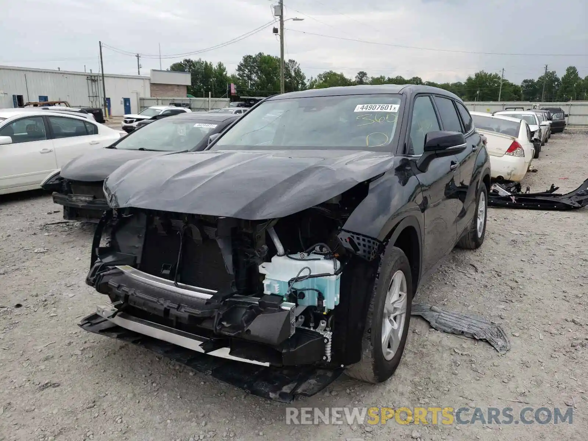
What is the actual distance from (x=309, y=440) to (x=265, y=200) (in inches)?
51.5

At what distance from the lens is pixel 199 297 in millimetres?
2477

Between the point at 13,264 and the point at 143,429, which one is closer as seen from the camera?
the point at 143,429

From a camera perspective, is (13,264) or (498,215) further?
(498,215)

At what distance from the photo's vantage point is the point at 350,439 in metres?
2.46

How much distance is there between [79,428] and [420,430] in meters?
1.88

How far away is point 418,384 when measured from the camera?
2.92 meters

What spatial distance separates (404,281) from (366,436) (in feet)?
3.19

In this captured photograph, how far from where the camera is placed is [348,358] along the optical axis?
8.01 feet

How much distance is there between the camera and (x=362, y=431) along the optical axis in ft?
8.24

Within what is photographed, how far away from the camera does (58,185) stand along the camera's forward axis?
596 cm

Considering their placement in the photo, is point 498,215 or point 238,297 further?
point 498,215

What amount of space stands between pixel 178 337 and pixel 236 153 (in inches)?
56.1

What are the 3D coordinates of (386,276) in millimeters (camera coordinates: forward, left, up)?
(2605, -529, -323)

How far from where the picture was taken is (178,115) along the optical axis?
306 inches

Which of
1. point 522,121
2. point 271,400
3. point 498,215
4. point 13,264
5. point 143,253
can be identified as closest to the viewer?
point 271,400

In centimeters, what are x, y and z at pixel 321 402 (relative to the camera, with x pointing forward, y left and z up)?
(275, -16, -110)

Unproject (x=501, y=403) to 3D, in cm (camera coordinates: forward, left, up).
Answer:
(273, -124, -110)

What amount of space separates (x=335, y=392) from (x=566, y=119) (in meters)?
47.4

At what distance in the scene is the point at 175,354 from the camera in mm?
2639

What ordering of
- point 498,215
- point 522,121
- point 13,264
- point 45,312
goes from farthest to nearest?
point 522,121, point 498,215, point 13,264, point 45,312

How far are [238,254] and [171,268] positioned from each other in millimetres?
501

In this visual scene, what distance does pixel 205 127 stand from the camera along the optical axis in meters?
7.14
